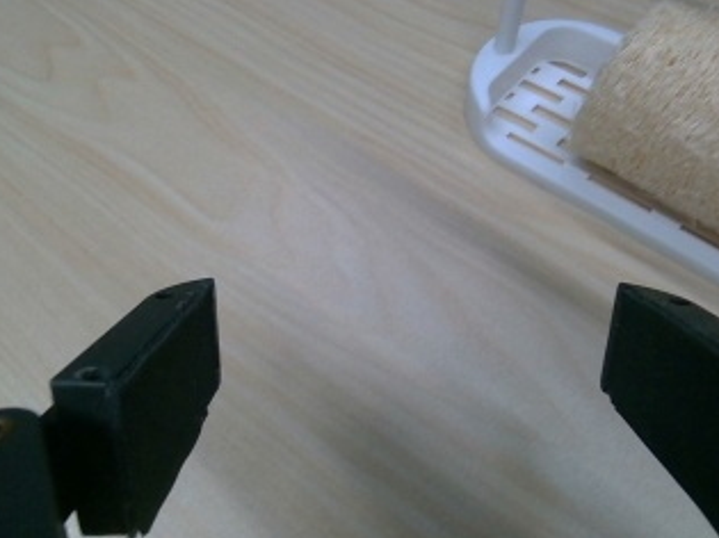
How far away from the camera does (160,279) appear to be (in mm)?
159

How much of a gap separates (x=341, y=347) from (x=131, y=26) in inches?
7.29

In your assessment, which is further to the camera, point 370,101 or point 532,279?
point 370,101

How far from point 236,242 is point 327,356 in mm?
51

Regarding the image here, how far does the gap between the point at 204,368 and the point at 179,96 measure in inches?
5.85

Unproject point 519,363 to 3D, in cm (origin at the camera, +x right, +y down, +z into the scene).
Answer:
(4.5, 2.7, 13.9)

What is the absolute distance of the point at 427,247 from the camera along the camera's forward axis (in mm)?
159

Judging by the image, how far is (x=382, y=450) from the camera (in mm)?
130

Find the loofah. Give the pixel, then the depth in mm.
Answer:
[713, 156], 126 mm

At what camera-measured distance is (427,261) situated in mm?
156

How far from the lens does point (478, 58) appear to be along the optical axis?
0.582ft

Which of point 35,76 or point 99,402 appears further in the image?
point 35,76

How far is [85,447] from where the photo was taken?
6.2 cm

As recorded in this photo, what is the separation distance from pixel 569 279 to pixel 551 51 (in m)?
0.098

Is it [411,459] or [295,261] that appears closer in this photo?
[411,459]

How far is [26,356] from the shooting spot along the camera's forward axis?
0.149 meters

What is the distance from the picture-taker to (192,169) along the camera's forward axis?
18.1cm

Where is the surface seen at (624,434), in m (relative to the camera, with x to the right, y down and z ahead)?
(0.069, 0.043, 0.128)
